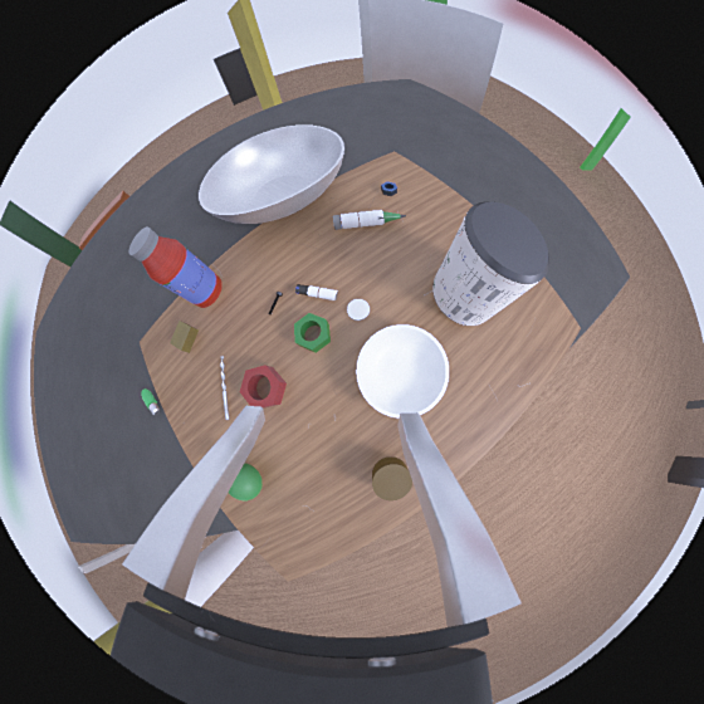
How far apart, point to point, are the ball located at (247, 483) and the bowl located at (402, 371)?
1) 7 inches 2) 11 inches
1

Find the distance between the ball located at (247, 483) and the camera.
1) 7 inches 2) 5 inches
1

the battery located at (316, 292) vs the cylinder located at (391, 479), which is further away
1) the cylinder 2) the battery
2

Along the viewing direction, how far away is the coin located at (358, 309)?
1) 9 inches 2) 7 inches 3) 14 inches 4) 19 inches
1

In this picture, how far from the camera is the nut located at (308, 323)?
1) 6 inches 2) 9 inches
2

